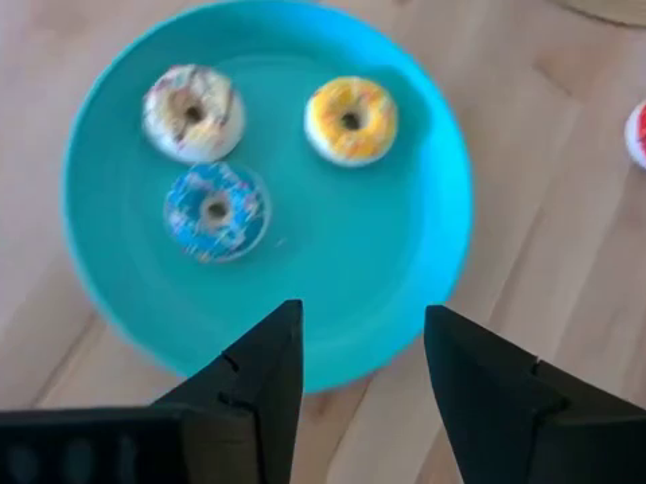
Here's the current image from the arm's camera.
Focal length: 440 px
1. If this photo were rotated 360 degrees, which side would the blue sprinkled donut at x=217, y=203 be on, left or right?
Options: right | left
left
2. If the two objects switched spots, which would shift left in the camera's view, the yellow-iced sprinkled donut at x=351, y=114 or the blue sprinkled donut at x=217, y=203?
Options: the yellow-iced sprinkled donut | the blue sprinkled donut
the yellow-iced sprinkled donut
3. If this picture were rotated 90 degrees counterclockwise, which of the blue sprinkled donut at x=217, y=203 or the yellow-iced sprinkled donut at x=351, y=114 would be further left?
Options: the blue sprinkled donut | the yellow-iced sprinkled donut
the yellow-iced sprinkled donut
